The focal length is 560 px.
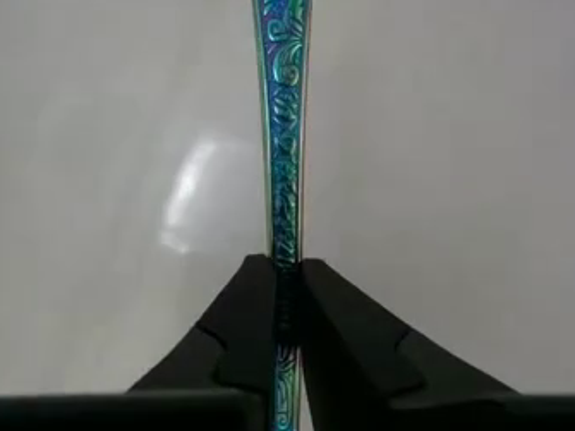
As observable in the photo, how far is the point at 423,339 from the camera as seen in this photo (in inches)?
2.96

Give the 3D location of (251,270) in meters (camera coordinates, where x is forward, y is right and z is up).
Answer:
(0.101, -0.007, -0.010)

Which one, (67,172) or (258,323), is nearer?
(258,323)

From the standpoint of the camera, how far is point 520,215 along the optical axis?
0.789 ft

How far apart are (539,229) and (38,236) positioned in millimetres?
211

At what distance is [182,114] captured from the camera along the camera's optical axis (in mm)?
235

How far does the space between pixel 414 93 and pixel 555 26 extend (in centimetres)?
6.7

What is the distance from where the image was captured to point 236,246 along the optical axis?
0.23 m

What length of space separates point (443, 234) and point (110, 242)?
0.460ft

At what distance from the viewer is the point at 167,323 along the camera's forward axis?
232 millimetres

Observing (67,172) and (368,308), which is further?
(67,172)

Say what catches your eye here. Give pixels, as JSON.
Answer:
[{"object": "iridescent teal-and-purple spoon", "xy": [278, 78]}]

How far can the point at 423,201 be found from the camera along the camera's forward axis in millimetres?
239

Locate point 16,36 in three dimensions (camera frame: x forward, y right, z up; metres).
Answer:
(0.233, -0.121, 0.079)

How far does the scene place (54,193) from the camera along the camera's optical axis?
0.23 meters

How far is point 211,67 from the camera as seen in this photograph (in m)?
0.24

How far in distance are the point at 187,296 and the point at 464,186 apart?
12.5cm
